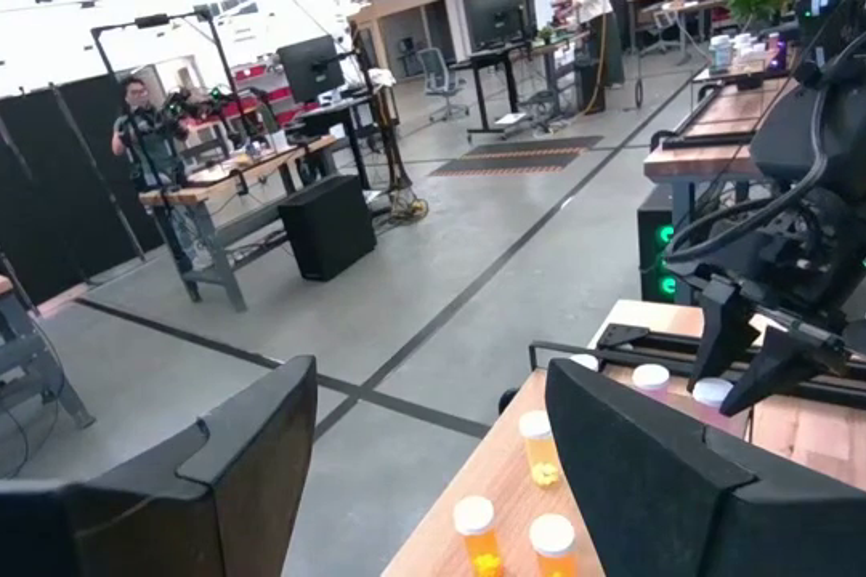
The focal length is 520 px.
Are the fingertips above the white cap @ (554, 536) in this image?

Yes.

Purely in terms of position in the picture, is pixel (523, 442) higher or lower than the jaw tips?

Pixel (523, 442) is lower in the picture.

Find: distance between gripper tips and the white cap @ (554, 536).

That's about 25.7 centimeters.

